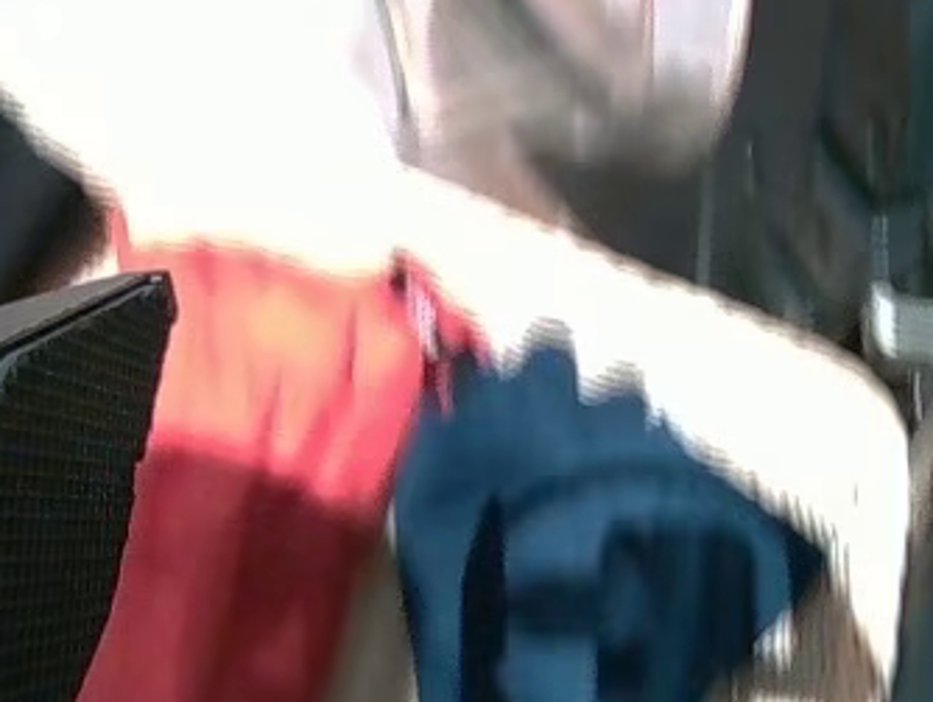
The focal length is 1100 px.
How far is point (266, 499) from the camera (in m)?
0.337
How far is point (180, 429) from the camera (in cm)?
33.5
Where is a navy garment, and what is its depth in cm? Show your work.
Location: (582, 602)
Edges: (406, 608), (794, 608)
Size in the image = 794 − 406 = 388 px
Physical size ≈ 12.3 cm
Depth = focal length × physical size ÷ size in the image = 1100 × 12.3 ÷ 388 = 34.9 cm
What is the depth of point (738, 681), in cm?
34.3
